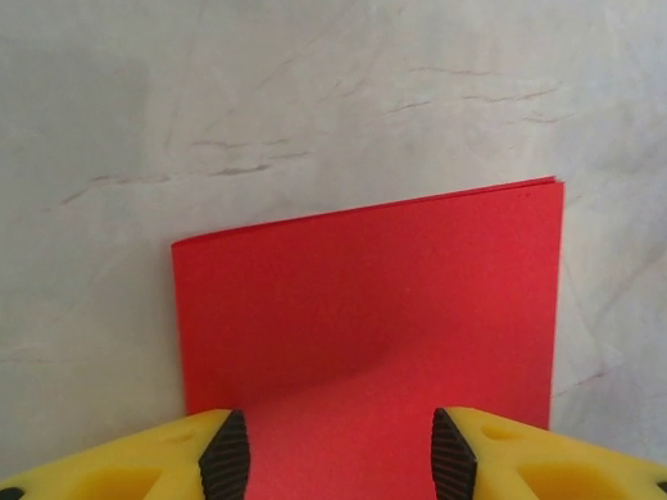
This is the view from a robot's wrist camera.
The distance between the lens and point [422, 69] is 10 cm.
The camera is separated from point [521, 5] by 11 cm.
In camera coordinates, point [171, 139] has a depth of 8 cm.
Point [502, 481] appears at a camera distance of 6 cm.
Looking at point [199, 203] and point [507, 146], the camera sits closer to point [199, 203].
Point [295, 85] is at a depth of 9 cm.
